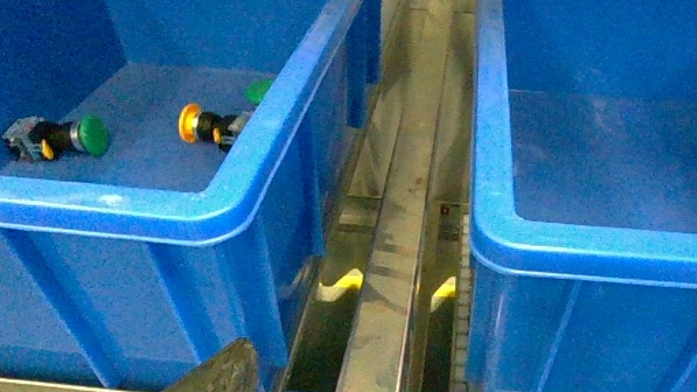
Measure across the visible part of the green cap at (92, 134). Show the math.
Actual size ≈ 3.7 cm
Edges: (84, 117), (102, 155)
Size in the image = √((102 − 84)² + (155 − 117)²) = 42 px
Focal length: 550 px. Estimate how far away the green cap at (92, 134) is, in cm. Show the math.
Depth = focal length × actual size / size in the image = 550 × 3.7 / 42 = 48.5 cm
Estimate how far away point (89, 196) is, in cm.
21.7
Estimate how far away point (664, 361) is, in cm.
26.1
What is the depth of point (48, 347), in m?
0.305
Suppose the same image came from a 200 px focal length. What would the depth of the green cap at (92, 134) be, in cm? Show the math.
Depth = focal length × actual size / size in the image = 200 × 3.7 / 42 = 17.6 cm
